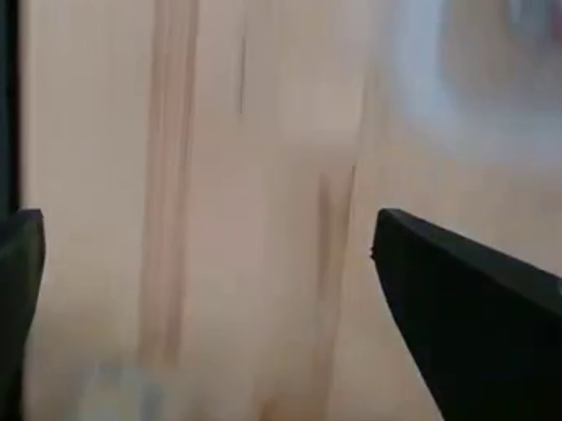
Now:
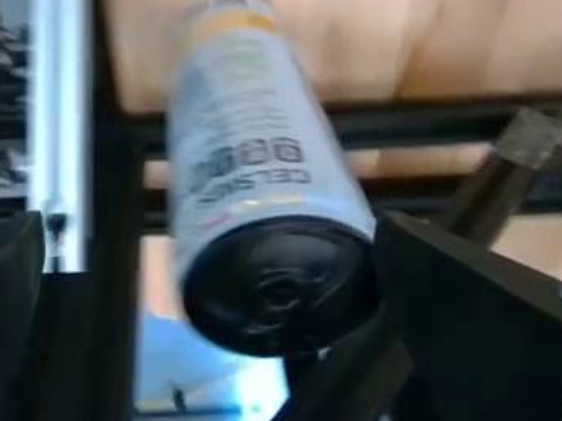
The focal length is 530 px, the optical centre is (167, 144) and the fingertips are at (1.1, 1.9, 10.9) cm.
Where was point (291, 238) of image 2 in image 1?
out of view
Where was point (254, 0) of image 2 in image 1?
[127, 381]
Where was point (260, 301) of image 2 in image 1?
out of view
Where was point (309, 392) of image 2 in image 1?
out of view
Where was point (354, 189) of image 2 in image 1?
out of view
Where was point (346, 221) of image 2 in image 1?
out of view
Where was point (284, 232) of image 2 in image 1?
out of view
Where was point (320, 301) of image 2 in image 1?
out of view
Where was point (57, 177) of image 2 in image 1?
out of view
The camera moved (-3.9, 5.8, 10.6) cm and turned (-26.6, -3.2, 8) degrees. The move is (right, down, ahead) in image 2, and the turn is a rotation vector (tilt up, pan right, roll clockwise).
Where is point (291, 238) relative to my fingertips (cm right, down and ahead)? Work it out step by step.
In image 1: out of view, so can't triangulate
Depth by eye ≈ 12.3 cm
Right of the camera = (x - centre x) * depth / focal length = (291 - 167) * 12.3 / 530 = 2.9 cm
Down from the camera = (y - centre y) * depth / focal length = (238 - 144) * 12.3 / 530 = 2.2 cm
Offset = (right, down, depth) - fingertips = (2.9, 2.2, 12.3) - (1.1, 1.9, 10.9) = (1.8, 0.3, 1.4) cm
If I closed now, would that point be between the fingertips? maybe
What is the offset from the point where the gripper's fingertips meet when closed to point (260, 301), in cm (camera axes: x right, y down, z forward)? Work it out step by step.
In image 1: out of view, so can't triangulate
Depth by eye ≈ 13.3 cm
Right of the camera = (x - centre x) * depth / focal length = (260 - 167) * 13.3 / 530 = 2.3 cm
Down from the camera = (y - centre y) * depth / focal length = (301 - 144) * 13.3 / 530 = 3.9 cm
Offset = (right, down, depth) - fingertips = (2.3, 3.9, 13.3) - (1.1, 1.9, 10.9) = (1.2, 2.0, 2.4) cm
If I closed now, would that point be between the fingertips? no
